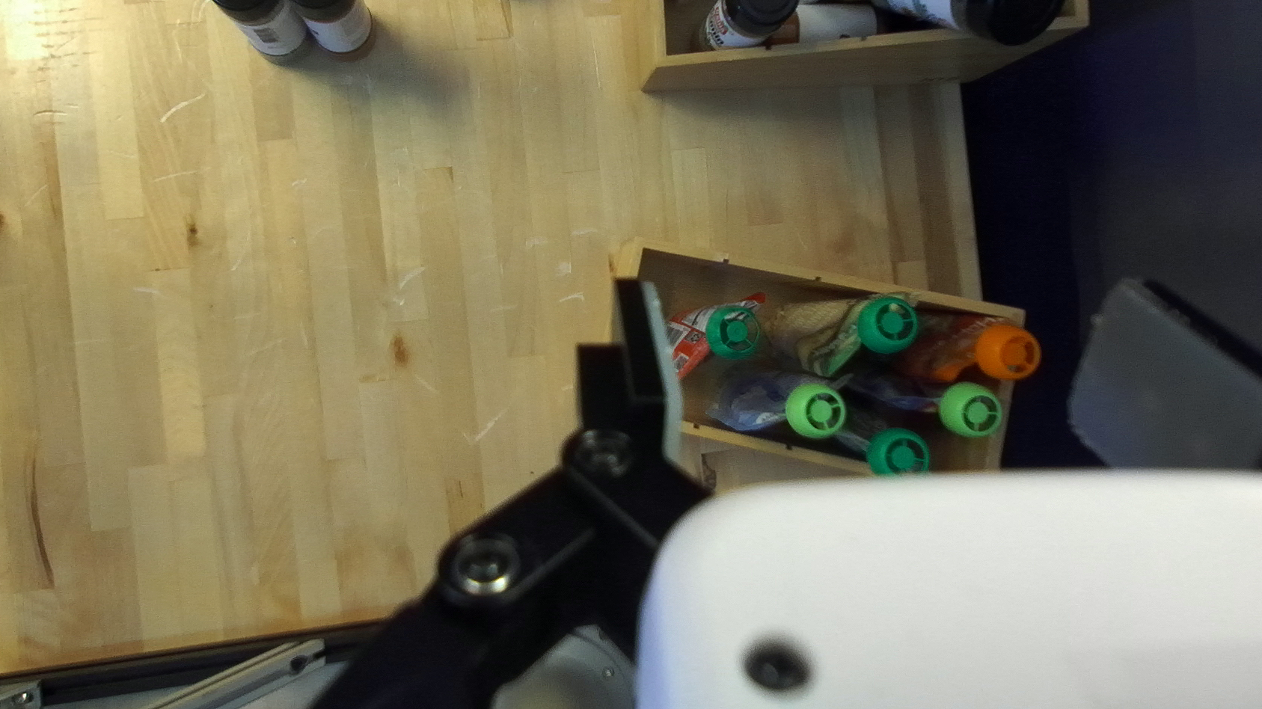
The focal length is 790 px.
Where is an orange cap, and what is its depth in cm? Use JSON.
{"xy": [1008, 348], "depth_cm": 45.0}
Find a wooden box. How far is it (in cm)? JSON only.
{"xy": [923, 57], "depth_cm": 55.6}
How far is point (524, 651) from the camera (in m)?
0.105
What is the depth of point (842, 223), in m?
0.620
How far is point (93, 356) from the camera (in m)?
0.571
